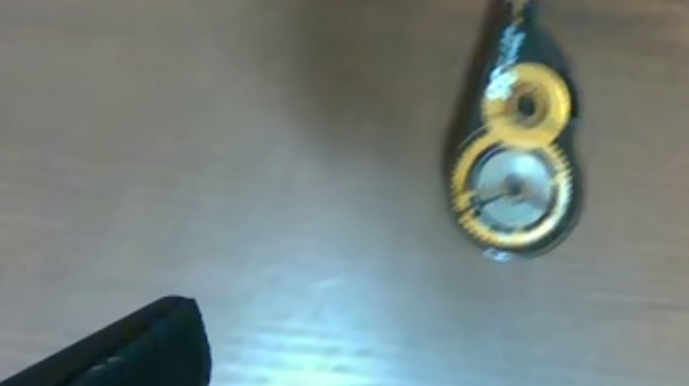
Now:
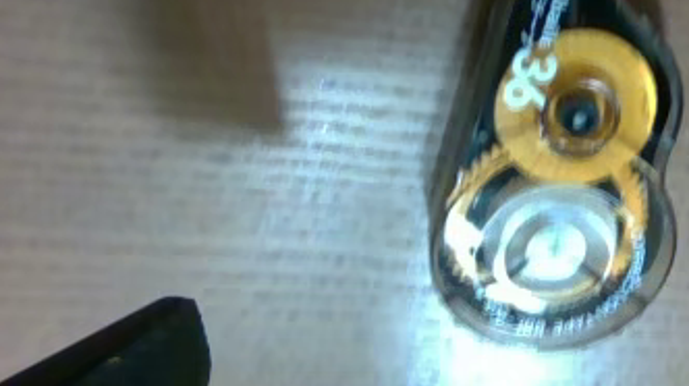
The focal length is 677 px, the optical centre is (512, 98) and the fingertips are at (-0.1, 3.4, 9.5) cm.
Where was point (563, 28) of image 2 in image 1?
[518, 59]
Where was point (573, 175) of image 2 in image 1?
[525, 140]
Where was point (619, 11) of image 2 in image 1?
[548, 55]
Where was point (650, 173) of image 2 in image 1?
[568, 142]
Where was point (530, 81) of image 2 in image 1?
[501, 86]
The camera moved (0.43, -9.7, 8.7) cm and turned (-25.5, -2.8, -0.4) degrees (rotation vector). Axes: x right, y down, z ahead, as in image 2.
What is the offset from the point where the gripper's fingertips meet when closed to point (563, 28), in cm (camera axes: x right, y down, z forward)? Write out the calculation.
In image 1: (518, 59)
Lens distortion: small
Corrected for the turn = (518, 59) rotated by (25.5, 2.8, 0.4) degrees = (556, -274)
Parallax in y = -274 - 28 = -302 px
Pixels from centre = -274 - 98 = -372 px
Depth = (focal length × move down - pixels from centre × move ahead) / parallax = (677 × (-9.7) - (-372) × 8.7) / (-302) = (-6566.9 - (-3236.4)) / (-302) = -3330.5 / (-302) = 11.0 cm
Right of the camera = (x - centre x) × depth / focal length = (563 - 512) × 11.0 / 677 = 0.8 cm
Down from the camera = (y - centre y) × depth / focal length = (28 - 98) × 11.0 / 677 = -1.1 cm
From the fingertips = (right, down, depth) - fingertips = (0.8, -1.1, 11.0) - (-0.1, 3.4, 9.5) = (0.9, -4.5, 1.5) cm
Between the fingers? no
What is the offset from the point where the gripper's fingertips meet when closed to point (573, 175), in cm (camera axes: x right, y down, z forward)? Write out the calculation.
In image 1: (525, 140)
Lens distortion: small
Corrected for the turn = (525, 140) rotated by (25.5, 2.8, 0.4) degrees = (562, -175)
Parallax in y = -175 - 175 = -350 px
Pixels from centre = -175 - 98 = -273 px
Depth = (focal length × move down - pixels from centre × move ahead) / parallax = (677 × (-9.7) - (-273) × 8.7) / (-350) = (-6566.9 - (-2375.1)) / (-350) = -4191.8 / (-350) = 12.0 cm
Right of the camera = (x - centre x) × depth / focal length = (573 - 512) × 12.0 / 677 = 1.1 cm
Down from the camera = (y - centre y) × depth / focal length = (175 - 98) × 12.0 / 677 = 1.4 cm
From the fingertips = (right, down, depth) - fingertips = (1.1, 1.4, 12.0) - (-0.1, 3.4, 9.5) = (1.2, -2.0, 2.5) cm
Between the fingers? no
